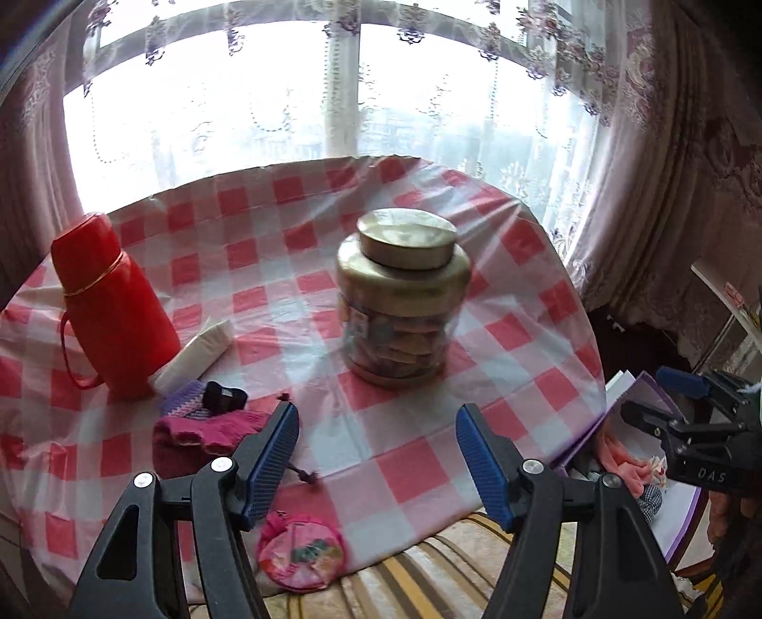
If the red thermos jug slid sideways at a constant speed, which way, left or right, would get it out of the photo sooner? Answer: left
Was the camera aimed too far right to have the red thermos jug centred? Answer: yes
